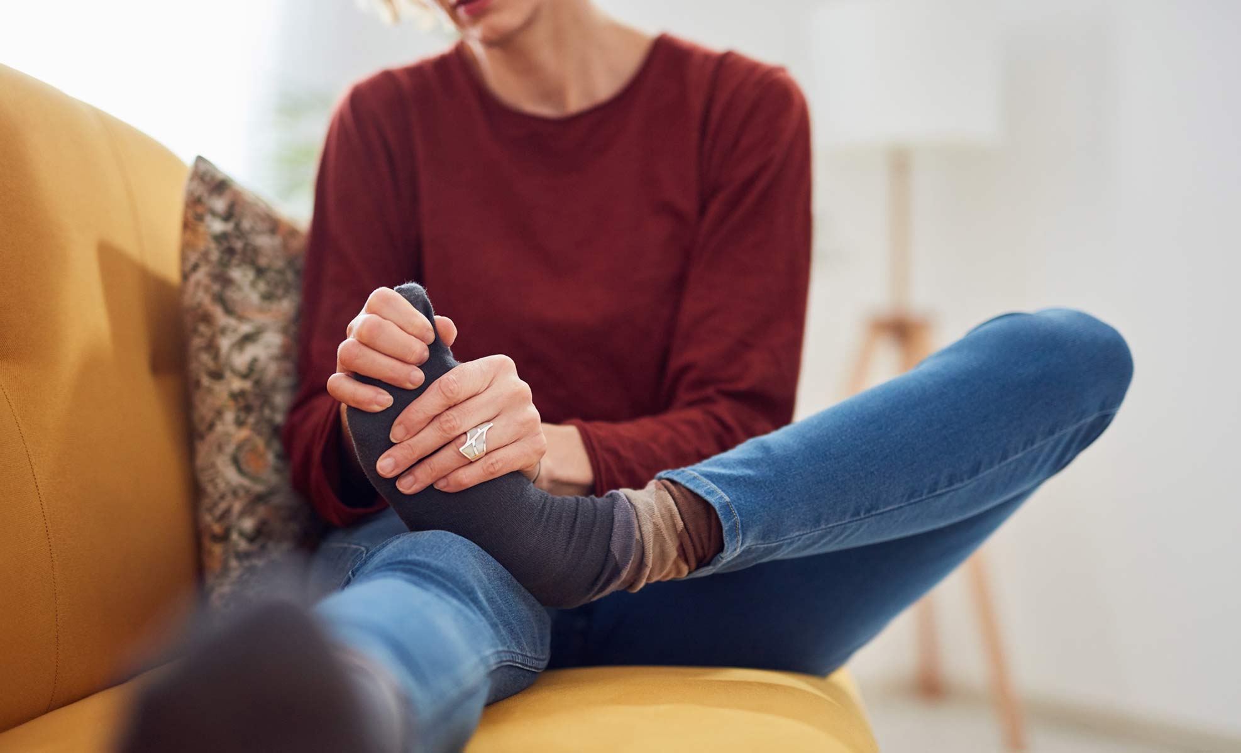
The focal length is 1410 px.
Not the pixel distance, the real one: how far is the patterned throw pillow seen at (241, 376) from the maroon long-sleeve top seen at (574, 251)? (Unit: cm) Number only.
33

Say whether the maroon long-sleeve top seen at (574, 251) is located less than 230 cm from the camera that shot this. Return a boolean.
true

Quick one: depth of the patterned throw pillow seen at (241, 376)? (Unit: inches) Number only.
47

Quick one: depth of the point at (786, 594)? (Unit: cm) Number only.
112

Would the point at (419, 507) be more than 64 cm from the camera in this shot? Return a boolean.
true

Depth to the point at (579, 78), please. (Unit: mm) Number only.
1402

